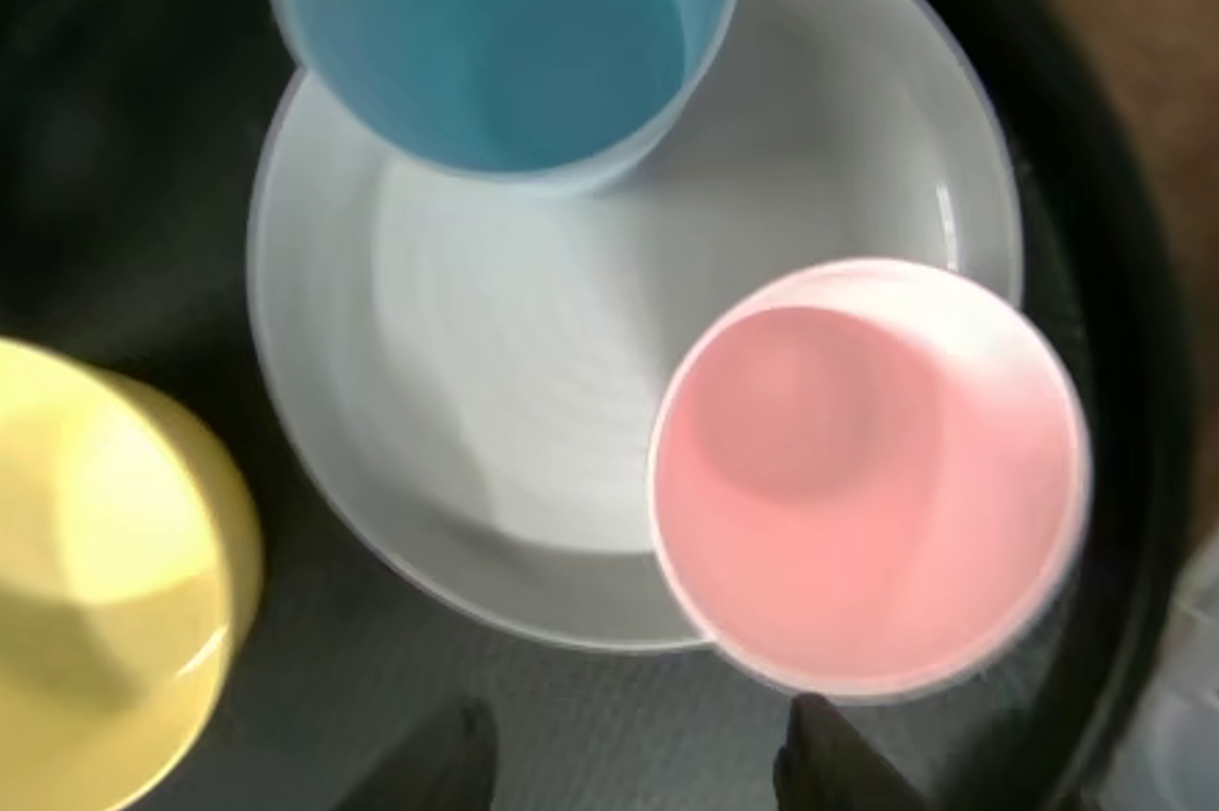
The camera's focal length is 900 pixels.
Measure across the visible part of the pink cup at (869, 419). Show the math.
Real size ≈ 7.6 cm
Edges: (869, 261), (869, 696)
Size in the image = 696 - 261 = 435 px
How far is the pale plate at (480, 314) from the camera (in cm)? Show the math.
Real size ≈ 18.7 cm
Edges: (292, 432), (1009, 176)
Size in the image = √((1009 - 292)² + (432 - 176)²) = 761 px
Depth = focal length × real size / size in the image = 900 × 18.7 / 761 = 22.1 cm
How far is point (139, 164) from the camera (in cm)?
24.2
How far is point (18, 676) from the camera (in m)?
0.247
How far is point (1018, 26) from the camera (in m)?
0.212
